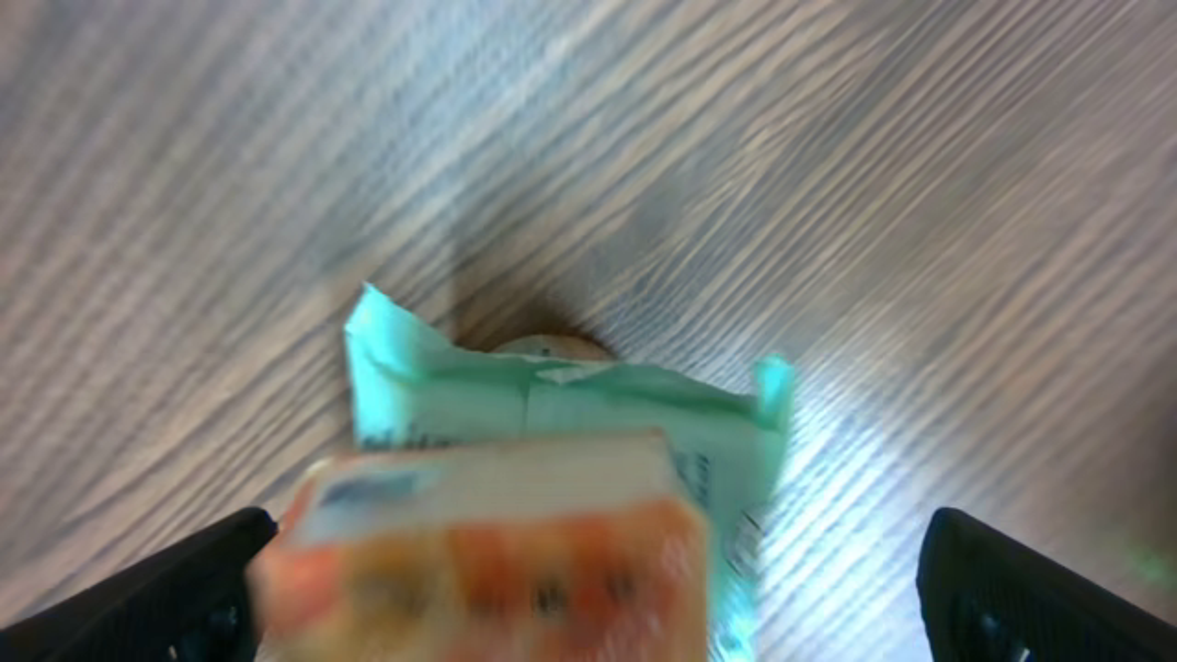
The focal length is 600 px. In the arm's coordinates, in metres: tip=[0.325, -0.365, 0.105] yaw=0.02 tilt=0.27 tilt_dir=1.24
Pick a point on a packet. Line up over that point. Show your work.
Packet: at (554, 486)
Going straight down, the gripper lands at: (584, 543)
Error right in the picture ≈ -0.005 m
Error up in the picture ≈ 0.015 m
Picture right, in the arm's axes = (cos(yaw), sin(yaw)) = (cos(0.02), sin(0.02)) = (1.000, 0.020)
Picture up, in the arm's axes = (-sin(yaw), cos(yaw)) = (-0.020, 1.000)
Move = error right · picture right + error up · picture up = -0.005 · (1.000, 0.020) + 0.015 · (-0.020, 1.000) = (-0.005, 0.015) m
Target = tip + move = (0.325, -0.365) + (-0.005, 0.015) = (0.320, -0.350) m
Length of the move = √((-0.005)² + 0.015²) = 0.016 m
Lined up before moving (within 0.02 m)? 0.016 < 0.02, so yes
